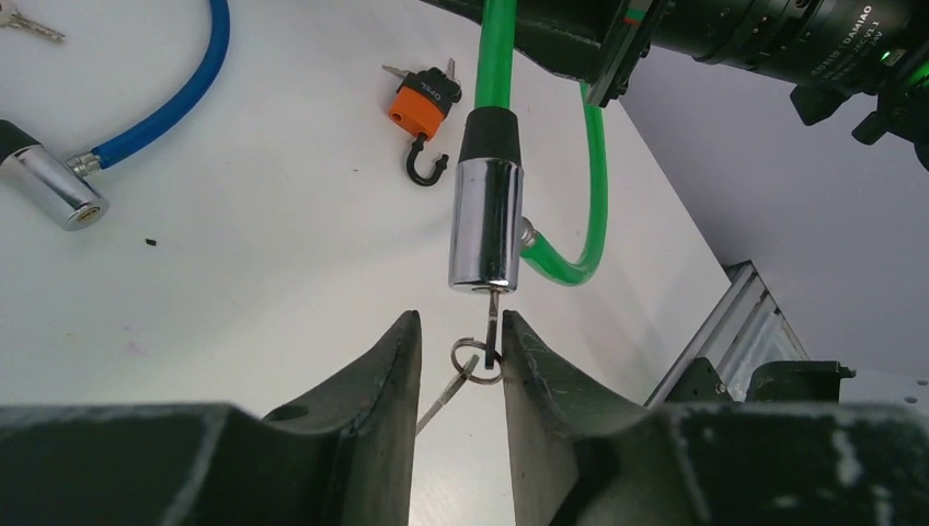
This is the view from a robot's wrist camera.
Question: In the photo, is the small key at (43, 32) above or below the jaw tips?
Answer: above

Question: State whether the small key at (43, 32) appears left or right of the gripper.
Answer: left

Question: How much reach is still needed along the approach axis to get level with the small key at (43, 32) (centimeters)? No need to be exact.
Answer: 20

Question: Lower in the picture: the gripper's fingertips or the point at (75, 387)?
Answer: the point at (75, 387)

